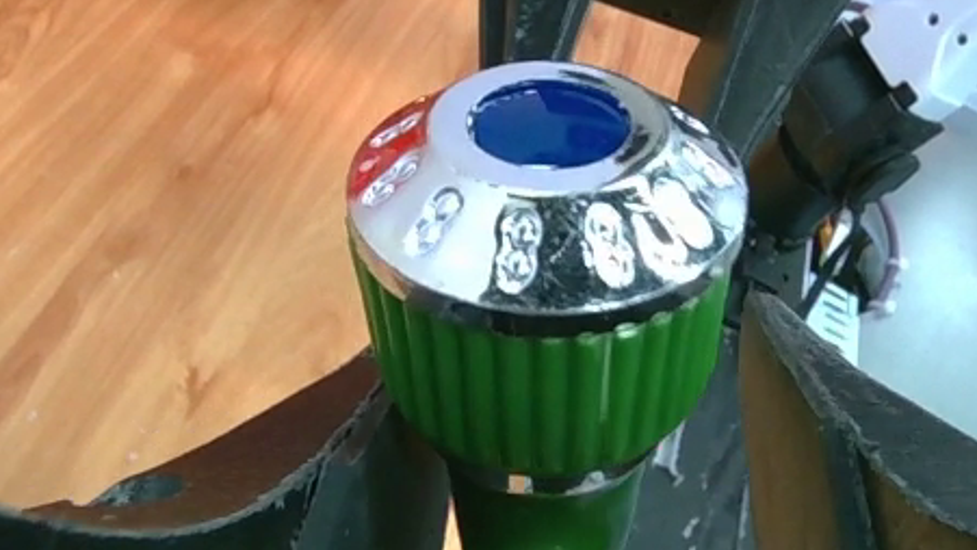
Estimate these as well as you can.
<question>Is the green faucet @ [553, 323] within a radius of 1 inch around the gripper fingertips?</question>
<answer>No.</answer>
